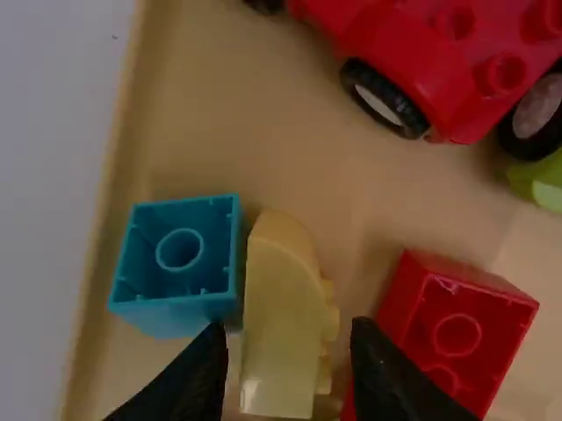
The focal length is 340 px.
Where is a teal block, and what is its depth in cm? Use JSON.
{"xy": [180, 250], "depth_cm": 9.3}
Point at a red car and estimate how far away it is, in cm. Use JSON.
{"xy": [430, 61], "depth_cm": 7.2}
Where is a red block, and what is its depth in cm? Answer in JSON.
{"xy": [457, 325], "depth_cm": 9.7}
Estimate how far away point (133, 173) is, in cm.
10.9
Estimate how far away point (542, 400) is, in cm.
12.4
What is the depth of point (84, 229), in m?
0.12
